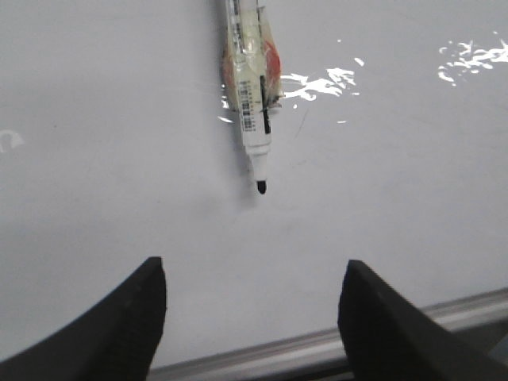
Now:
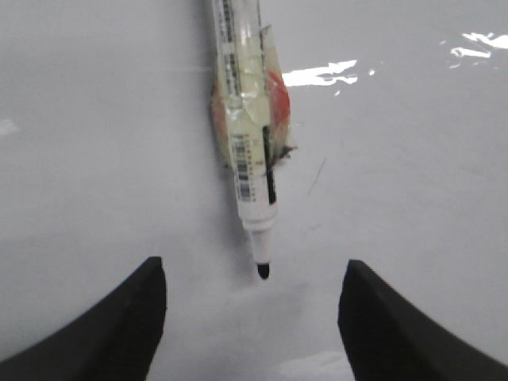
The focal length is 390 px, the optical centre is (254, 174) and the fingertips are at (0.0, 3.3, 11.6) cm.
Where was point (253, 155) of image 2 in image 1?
[253, 96]
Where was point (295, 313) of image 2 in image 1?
[287, 230]
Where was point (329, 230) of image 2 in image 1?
[313, 165]
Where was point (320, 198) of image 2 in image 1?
[304, 140]
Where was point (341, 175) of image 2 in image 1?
[320, 122]
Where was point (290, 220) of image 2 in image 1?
[281, 156]
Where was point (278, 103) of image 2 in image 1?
[271, 63]
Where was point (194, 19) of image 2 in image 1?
[210, 3]
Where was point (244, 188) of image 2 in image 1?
[246, 121]
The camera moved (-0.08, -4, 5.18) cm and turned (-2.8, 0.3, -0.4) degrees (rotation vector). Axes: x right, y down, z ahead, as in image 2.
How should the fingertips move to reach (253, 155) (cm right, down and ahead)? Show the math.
Same point in image 1: (253, 96)
Lens distortion: small
With the camera's turn undone = (253, 96) rotated by (2.8, -0.3, 0.4) degrees = (252, 76)
Parallax in y = 76 - 155 = -79 px
Pixels from centre = 76 - 174 = -98 px
Depth = (focal length × move down - pixels from centre × move ahead) / parallax = (390 × (-4) - (-98) × 5.18) / (-79) = (-1560 - (-507.64)) / (-79) = -1052.36 / (-79) = 13.3 cm
Right of the camera = (x - centre x) × depth / focal length = (253 - 254) × 13.3 / 390 = 0.0 cm
Down from the camera = (y - centre y) × depth / focal length = (155 - 174) × 13.3 / 390 = -0.6 cm
From the fingertips = (right, down, depth) - fingertips = (0.0, -0.6, 13.3) - (0.0, 3.3, 11.6) = (0.0, -3.9, 1.7) cm
Between the fingers? no
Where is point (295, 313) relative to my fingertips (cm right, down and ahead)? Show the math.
Same point in image 1: (287, 230)
Lens distortion: small
With the camera's turn undone = (287, 230) rotated by (2.8, -0.3, 0.4) degrees = (284, 211)
Parallax in y = 211 - 313 = -102 px
Pixels from centre = 211 - 174 = 37 px
Depth = (focal length × move down - pixels from centre × move ahead) / parallax = (390 × (-4) - 37 × 5.18) / (-102) = (-1560 - 191.66) / (-102) = -1751.66 / (-102) = 17.2 cm
Right of the camera = (x - centre x) × depth / focal length = (295 - 254) × 17.2 / 390 = 1.8 cm
Down from the camera = (y - centre y) × depth / focal length = (313 - 174) × 17.2 / 390 = 6.1 cm
From the fingertips = (right, down, depth) - fingertips = (1.8, 6.1, 17.2) - (0.0, 3.3, 11.6) = (1.8, 2.8, 5.6) cm
Between the fingers? no
